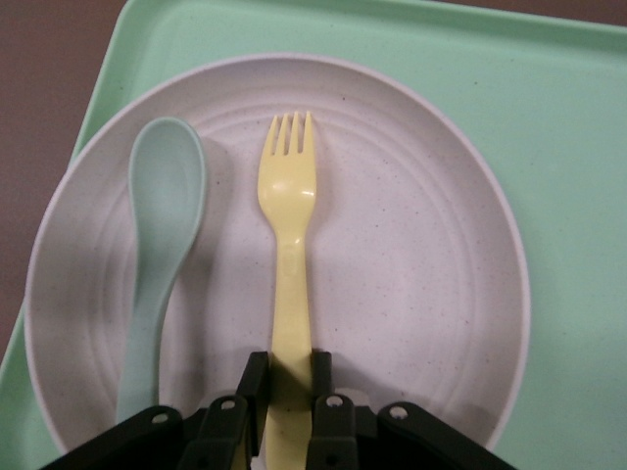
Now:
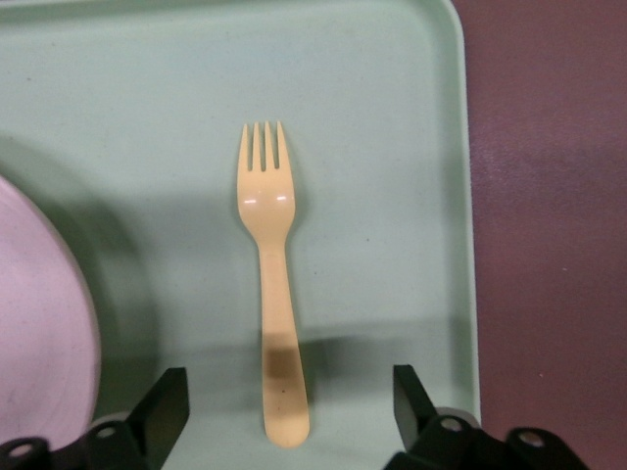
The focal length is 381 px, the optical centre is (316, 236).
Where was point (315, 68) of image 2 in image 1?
out of view
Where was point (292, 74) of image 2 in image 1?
out of view
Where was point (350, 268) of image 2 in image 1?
out of view
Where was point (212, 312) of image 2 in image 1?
[611, 377]
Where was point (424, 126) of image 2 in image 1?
out of view
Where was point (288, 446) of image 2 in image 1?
out of view
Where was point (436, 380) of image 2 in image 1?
out of view
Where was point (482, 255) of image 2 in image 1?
out of view
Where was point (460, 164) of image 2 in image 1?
out of view
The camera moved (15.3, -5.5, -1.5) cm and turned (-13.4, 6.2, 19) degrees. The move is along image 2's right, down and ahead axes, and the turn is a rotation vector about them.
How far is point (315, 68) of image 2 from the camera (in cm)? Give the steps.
Match in image 1: out of view, so can't triangulate
Depth ≈ 16.6 cm
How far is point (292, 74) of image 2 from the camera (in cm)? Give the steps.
Match in image 1: out of view, so can't triangulate
Depth ≈ 16.6 cm
